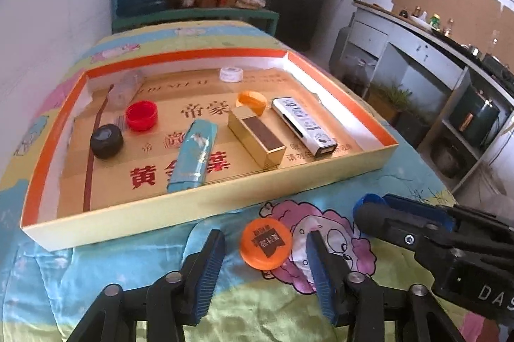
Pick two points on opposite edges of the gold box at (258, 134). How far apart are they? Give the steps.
Real size ≈ 2.4 cm
Opposite edges: (244, 147), (267, 126)
Size in the image = √((267 - 244)² + (147 - 126)²) = 31 px
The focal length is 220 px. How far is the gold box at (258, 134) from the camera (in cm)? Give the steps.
Depth = focal length × real size / size in the image = 220 × 2.4 / 31 = 17.0 cm
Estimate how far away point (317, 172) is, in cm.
14.5
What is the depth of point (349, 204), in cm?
16.1
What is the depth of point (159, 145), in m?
0.16
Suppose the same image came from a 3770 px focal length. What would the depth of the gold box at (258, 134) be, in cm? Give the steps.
Depth = focal length × real size / size in the image = 3770 × 2.4 / 31 = 291.9 cm
